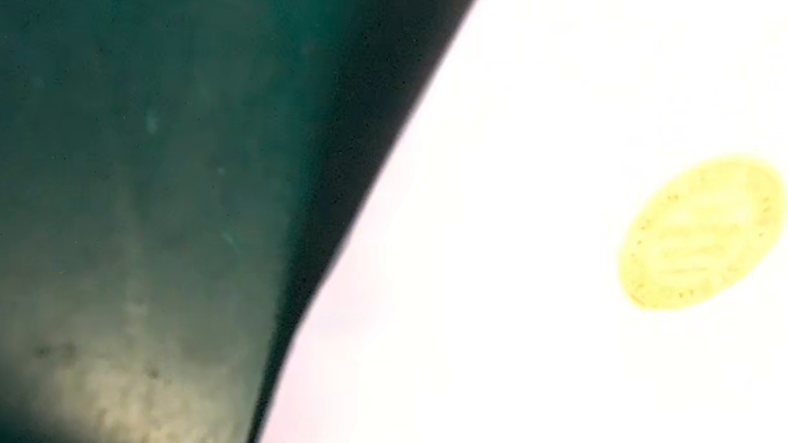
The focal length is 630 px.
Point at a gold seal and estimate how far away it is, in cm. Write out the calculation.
Pixel: (703, 234)
Endpoints: (622, 286), (780, 180)
Apparent size = sqrt((780 - 622)^2 + (286 - 180)^2) = 190 px
Real size ≈ 3.1 cm
Distance from the camera = focal length * real size / apparent size = 630 * 3.1 / 190 = 10.3 cm
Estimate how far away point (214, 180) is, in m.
0.067
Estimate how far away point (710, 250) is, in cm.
11.4
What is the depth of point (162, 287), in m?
0.066
